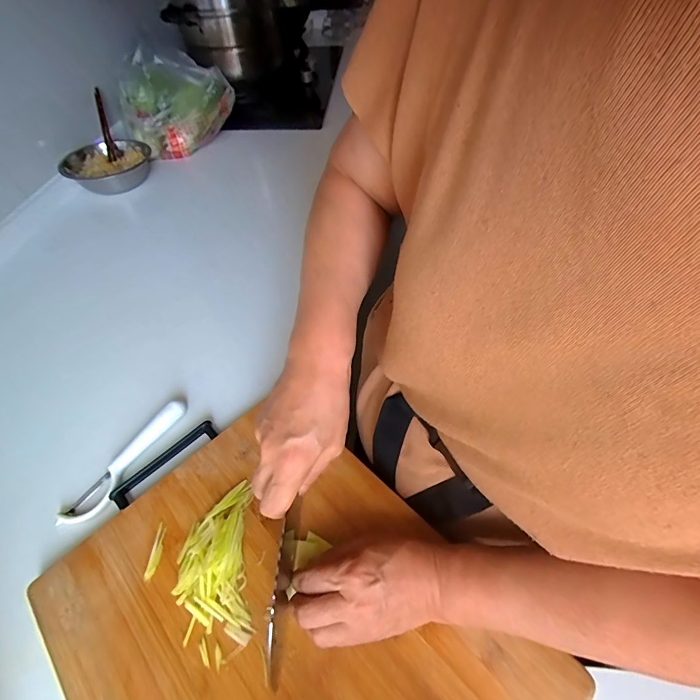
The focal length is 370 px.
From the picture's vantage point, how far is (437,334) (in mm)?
224

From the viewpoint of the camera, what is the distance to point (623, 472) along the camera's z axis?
0.164m

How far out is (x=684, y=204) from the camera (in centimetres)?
11.5

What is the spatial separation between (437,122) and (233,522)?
14.09 inches

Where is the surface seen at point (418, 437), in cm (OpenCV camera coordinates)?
(6.3, 8.0, 33.5)

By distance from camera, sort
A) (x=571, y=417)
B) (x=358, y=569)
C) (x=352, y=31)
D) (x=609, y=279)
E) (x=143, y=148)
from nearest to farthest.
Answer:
1. (x=609, y=279)
2. (x=571, y=417)
3. (x=358, y=569)
4. (x=143, y=148)
5. (x=352, y=31)

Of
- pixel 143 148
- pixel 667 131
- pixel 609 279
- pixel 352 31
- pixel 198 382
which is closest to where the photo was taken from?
pixel 667 131

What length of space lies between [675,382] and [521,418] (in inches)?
2.78

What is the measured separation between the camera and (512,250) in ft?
0.557

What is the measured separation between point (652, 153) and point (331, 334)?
0.672 ft

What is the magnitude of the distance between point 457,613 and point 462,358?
0.660ft

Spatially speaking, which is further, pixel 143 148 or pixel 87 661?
pixel 143 148

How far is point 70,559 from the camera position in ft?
1.115

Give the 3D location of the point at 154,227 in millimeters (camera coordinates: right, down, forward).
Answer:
(-477, -299, 890)

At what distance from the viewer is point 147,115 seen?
0.844 meters

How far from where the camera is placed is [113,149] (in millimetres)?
825

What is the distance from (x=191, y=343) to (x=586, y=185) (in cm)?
112.0

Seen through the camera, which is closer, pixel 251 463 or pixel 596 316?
pixel 596 316

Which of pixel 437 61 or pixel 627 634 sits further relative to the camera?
pixel 627 634

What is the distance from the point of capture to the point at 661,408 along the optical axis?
0.148 m

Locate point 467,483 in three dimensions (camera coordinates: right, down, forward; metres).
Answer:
(0.097, 0.110, 0.303)

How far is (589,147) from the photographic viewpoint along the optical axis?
0.130 metres

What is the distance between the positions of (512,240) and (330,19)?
6.638 feet
